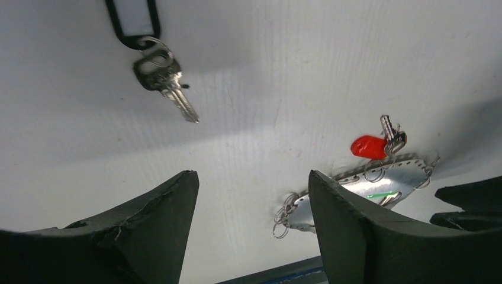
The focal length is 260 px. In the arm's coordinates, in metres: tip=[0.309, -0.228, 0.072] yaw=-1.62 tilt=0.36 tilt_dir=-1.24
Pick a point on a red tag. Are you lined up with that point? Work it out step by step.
Red tag: at (368, 145)
Where the gripper would land: (231, 127)
Offset right in the picture ≈ 0.120 m
Offset up in the picture ≈ -0.042 m
Picture right, in the arm's axes = (cos(yaw), sin(yaw)) = (cos(-1.62), sin(-1.62)) = (-0.049, -0.999)
Picture up, in the arm's axes = (-sin(yaw), cos(yaw)) = (0.999, -0.049)
Move = offset right · picture right + offset up · picture up = 0.120 · (-0.049, -0.999) + (-0.042) · (0.999, -0.049) = (-0.048, -0.118) m
Goal = tip + move = (0.309, -0.228) + (-0.048, -0.118) = (0.261, -0.346) m
Distance to move = √((-0.048)² + (-0.118)²) = 0.127 m
Lined up (within 0.02 m)? 0.127 ≥ 0.02, so no
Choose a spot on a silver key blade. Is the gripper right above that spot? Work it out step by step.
Silver key blade: at (173, 93)
Where the gripper would land: (231, 127)
Offset right in the picture ≈ -0.034 m
Offset up in the picture ≈ 0.033 m
Picture right, in the arm's axes = (cos(yaw), sin(yaw)) = (cos(-1.62), sin(-1.62)) = (-0.049, -0.999)
Picture up, in the arm's axes = (-sin(yaw), cos(yaw)) = (0.999, -0.049)
Move = offset right · picture right + offset up · picture up = -0.034 · (-0.049, -0.999) + 0.033 · (0.999, -0.049) = (0.035, 0.032) m
Goal = tip + move = (0.309, -0.228) + (0.035, 0.032) = (0.344, -0.196) m
Distance to move = √(0.035² + 0.032²) = 0.047 m
Lined up (within 0.02 m)? 0.047 ≥ 0.02, so no
